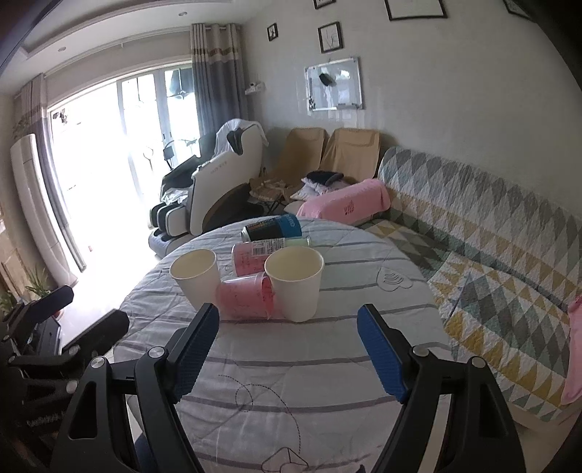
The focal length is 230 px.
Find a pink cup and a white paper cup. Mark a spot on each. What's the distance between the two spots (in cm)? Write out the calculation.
Pink cup: pixel (241, 298), depth: about 27.9 cm
White paper cup: pixel (294, 270), depth: about 29.7 cm
Difference across the image: about 7.6 cm
Depth difference = 29.7 - 27.9 = 1.8 cm
Total distance = sqrt(difference across the image^2 + depth difference^2) = sqrt(7.6^2 + 1.8^2) = 7.8 cm
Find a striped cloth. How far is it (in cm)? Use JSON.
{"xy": [282, 391], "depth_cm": 20.6}
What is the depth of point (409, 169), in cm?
108.8
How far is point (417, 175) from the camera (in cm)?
105.4
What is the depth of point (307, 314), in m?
0.285
